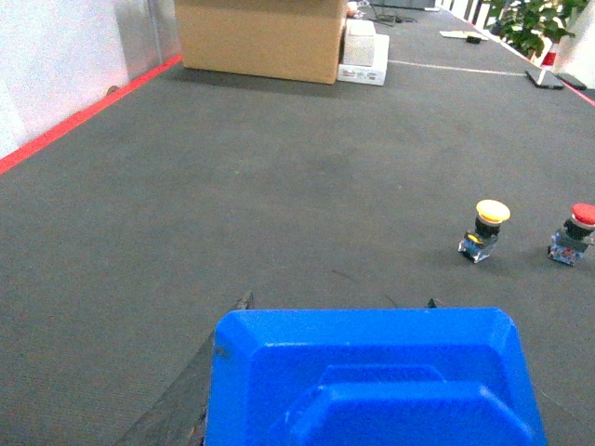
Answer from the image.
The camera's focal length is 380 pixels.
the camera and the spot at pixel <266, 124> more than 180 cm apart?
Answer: No.
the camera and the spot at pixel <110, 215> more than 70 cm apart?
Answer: No.
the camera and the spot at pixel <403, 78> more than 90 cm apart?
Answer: Yes.
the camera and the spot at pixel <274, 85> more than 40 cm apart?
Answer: Yes.
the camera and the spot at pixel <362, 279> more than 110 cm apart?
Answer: No.
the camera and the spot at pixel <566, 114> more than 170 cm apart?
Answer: No.
